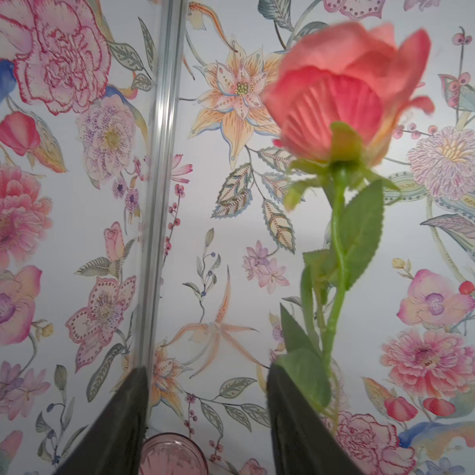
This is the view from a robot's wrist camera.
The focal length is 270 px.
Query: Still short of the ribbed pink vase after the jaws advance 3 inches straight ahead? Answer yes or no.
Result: yes
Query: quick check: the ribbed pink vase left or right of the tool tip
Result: left
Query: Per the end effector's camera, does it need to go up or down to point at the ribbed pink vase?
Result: down
